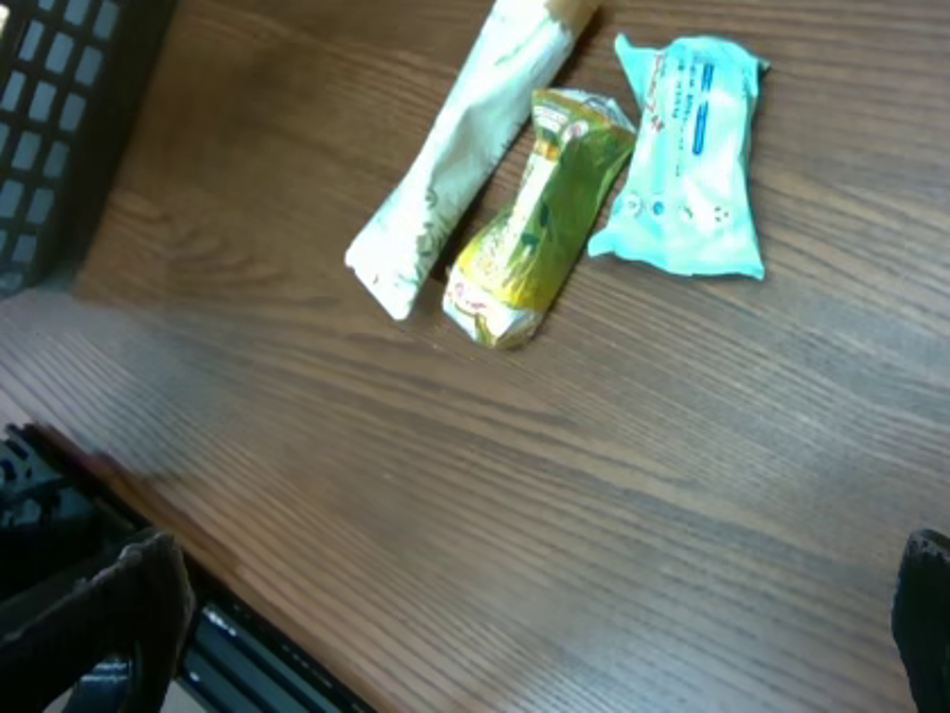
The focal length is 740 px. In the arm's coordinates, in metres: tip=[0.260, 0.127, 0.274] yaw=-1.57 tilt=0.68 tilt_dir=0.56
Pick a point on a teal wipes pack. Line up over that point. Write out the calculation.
Teal wipes pack: pixel (681, 222)
Spot straight below the gripper: (768, 450)
Offset right in the image ≈ -0.035 m
Offset up in the image ≈ 0.110 m
Image right, in the arm's axes = (cos(yaw), sin(yaw)) = (cos(-1.57), sin(-1.57)) = (0.001, -1.000)
Image up, in the arm's axes = (-sin(yaw), cos(yaw)) = (1.000, 0.001)
Move = offset right · image right + offset up · image up = -0.035 · (0.001, -1.000) + 0.110 · (1.000, 0.001) = (0.110, 0.035) m
Target = tip + move = (0.260, 0.127) + (0.110, 0.035) = (0.370, 0.162) m
Distance to move = √(0.110² + 0.035²) = 0.115 m
Already lined up (within 0.02 m)? 0.115 ≥ 0.02, so no
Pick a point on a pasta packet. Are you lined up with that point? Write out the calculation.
Pasta packet: pixel (521, 256)
Spot straight below the gripper: (768, 450)
Offset right in the image ≈ -0.112 m
Offset up in the image ≈ 0.095 m
Image right, in the arm's axes = (cos(yaw), sin(yaw)) = (cos(-1.57), sin(-1.57)) = (0.001, -1.000)
Image up, in the arm's axes = (-sin(yaw), cos(yaw)) = (1.000, 0.001)
Move = offset right · image right + offset up · image up = -0.112 · (0.001, -1.000) + 0.095 · (1.000, 0.001) = (0.095, 0.112) m
Target = tip + move = (0.260, 0.127) + (0.095, 0.112) = (0.355, 0.239) m
Distance to move = √(0.095² + 0.112²) = 0.147 m
Lined up (within 0.02 m)? 0.147 ≥ 0.02, so no
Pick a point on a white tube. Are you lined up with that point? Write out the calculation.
White tube: pixel (539, 14)
Spot straight below the gripper: (768, 450)
Offset right in the image ≈ -0.107 m
Offset up in the image ≈ 0.229 m
Image right, in the arm's axes = (cos(yaw), sin(yaw)) = (cos(-1.57), sin(-1.57)) = (0.001, -1.000)
Image up, in the arm's axes = (-sin(yaw), cos(yaw)) = (1.000, 0.001)
Move = offset right · image right + offset up · image up = -0.107 · (0.001, -1.000) + 0.229 · (1.000, 0.001) = (0.229, 0.107) m
Target = tip + move = (0.260, 0.127) + (0.229, 0.107) = (0.489, 0.234) m
Distance to move = √(0.229² + 0.107²) = 0.253 m
Lined up (within 0.02 m)? 0.253 ≥ 0.02, so no
